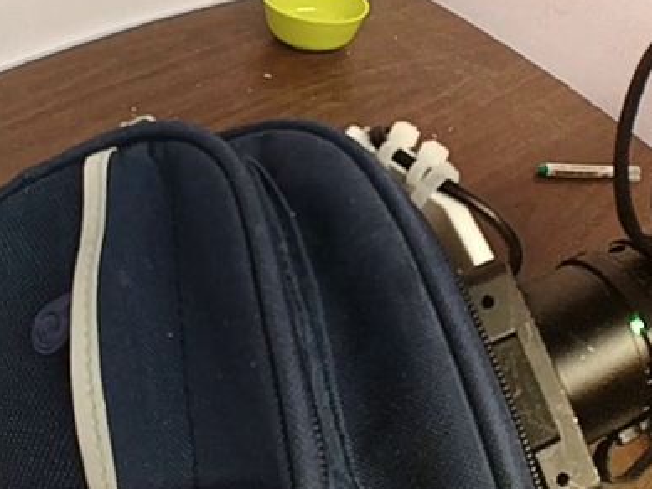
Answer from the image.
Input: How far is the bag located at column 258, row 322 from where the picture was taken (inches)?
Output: About 4.3 inches.
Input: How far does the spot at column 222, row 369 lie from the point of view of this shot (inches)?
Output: About 4.4 inches.
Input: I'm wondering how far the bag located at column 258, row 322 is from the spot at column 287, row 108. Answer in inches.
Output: About 16.5 inches.
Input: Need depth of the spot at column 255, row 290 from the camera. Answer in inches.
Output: About 4.4 inches.
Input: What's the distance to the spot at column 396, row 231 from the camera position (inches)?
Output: About 5.2 inches.
